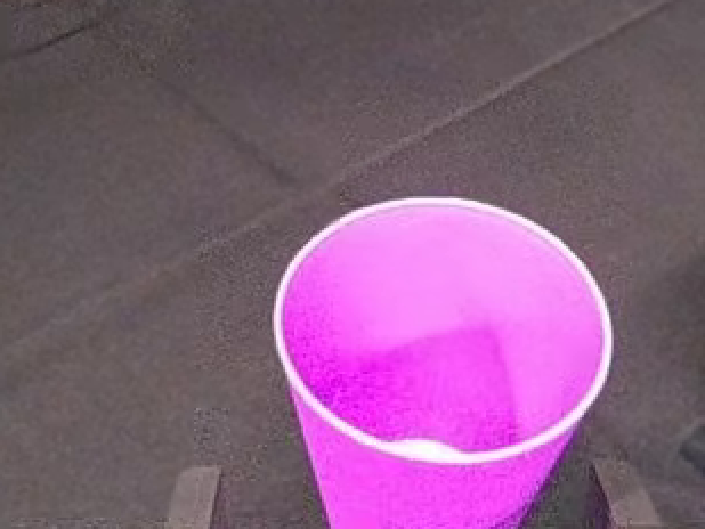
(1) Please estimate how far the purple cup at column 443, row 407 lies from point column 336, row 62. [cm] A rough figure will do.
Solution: 18 cm
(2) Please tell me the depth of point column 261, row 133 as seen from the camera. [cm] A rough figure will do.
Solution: 34 cm
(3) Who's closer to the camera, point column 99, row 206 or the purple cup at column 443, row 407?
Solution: The purple cup at column 443, row 407
